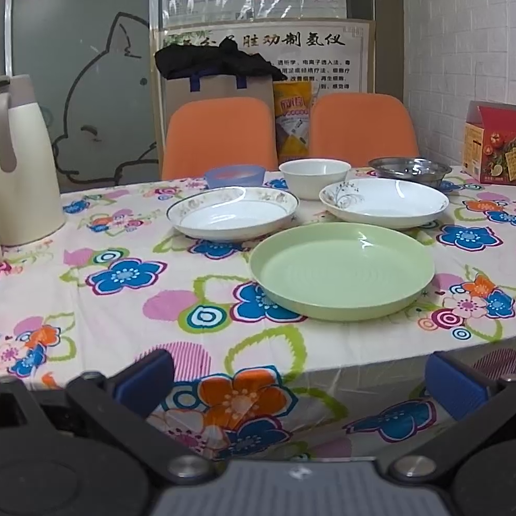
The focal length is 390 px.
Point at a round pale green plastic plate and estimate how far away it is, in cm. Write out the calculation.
Location: (322, 271)
Endpoints: (251, 272), (434, 272)
Apparent size = 434 − 251 = 183 px
Actual size ≈ 17.8 cm
Distance = focal length × actual size / apparent size = 390 × 17.8 / 183 = 37.9 cm
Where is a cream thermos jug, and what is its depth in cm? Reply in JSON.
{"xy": [13, 145], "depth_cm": 42.1}
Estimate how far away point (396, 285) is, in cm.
36.5
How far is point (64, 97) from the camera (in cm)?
144.0
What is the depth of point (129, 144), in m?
1.603
